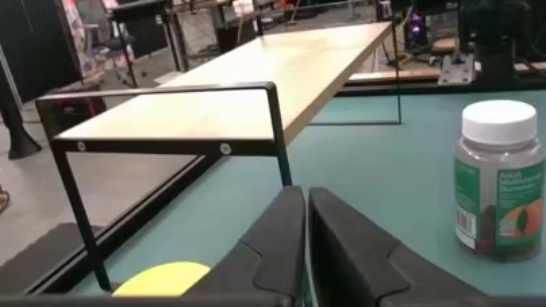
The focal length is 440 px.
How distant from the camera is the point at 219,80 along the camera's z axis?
44.2cm

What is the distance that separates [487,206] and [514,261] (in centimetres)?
5.3

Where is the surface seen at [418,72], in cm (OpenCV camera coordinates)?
(25.6, -14.4, 76.9)

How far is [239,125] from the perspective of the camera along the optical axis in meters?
0.310

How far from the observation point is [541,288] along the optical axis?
32.4cm

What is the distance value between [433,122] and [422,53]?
0.676ft

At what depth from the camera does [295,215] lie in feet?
0.284

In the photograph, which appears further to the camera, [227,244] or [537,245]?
[227,244]

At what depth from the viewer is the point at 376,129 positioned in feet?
2.109

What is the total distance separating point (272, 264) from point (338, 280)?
0.015 meters

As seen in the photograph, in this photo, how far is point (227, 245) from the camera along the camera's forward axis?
449mm

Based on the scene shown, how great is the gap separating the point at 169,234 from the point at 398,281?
45.3 cm

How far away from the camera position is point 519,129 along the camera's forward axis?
315mm

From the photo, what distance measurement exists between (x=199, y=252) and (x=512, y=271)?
0.279m

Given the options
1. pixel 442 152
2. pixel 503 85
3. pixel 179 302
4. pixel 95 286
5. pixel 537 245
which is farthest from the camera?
pixel 503 85

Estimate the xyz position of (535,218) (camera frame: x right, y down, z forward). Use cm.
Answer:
(20.2, 5.0, 34.2)

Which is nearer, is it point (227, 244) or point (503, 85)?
point (227, 244)

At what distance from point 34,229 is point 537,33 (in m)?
2.362

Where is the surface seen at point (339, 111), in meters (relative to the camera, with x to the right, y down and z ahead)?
(0.112, -0.071, 0.739)

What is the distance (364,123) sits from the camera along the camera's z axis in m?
0.673

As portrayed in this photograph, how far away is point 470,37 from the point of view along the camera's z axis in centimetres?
66.4

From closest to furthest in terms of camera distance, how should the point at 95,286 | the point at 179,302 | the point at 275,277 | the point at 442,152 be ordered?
the point at 179,302
the point at 275,277
the point at 95,286
the point at 442,152
